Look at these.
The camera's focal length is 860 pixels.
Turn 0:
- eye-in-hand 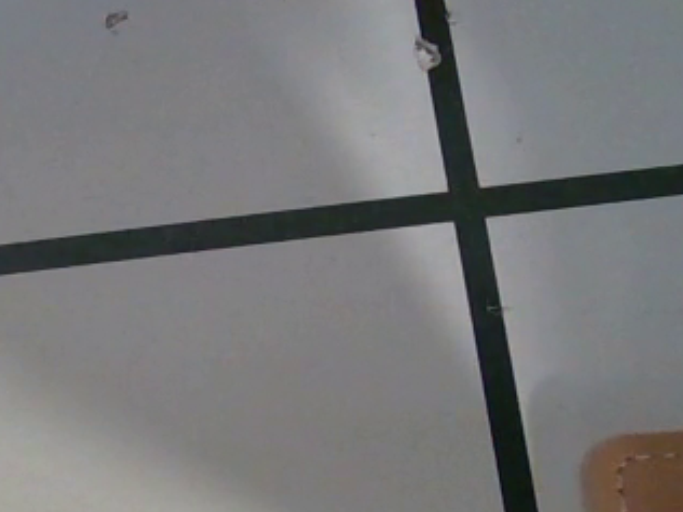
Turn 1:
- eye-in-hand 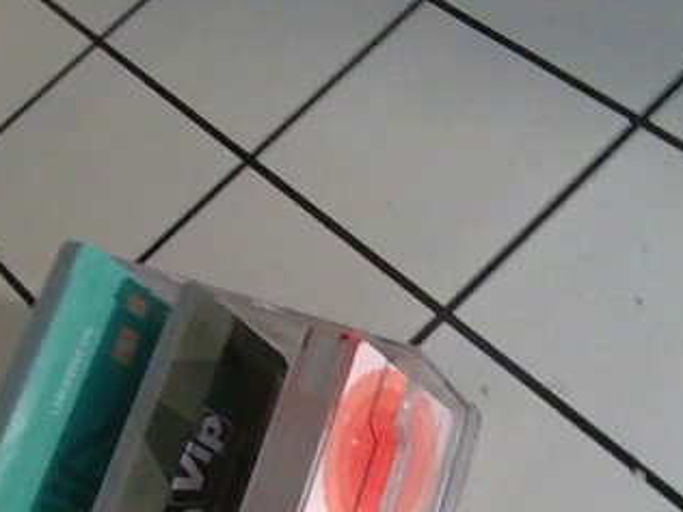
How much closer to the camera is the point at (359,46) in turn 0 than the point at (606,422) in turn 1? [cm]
16.0 centimetres
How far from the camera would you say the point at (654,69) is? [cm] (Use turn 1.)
approx. 33.7 centimetres
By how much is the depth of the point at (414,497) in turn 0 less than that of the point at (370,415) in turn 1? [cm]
13.8 centimetres
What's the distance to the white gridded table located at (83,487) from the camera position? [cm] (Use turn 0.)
approx. 9.6 centimetres
